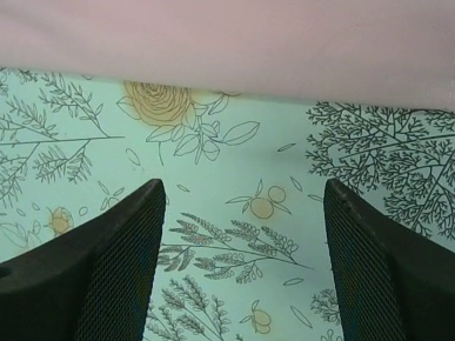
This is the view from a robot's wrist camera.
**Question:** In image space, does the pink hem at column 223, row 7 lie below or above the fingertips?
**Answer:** Above

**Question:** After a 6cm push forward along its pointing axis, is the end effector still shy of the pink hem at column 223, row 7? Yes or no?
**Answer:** Yes

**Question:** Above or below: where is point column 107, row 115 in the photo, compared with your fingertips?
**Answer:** Above

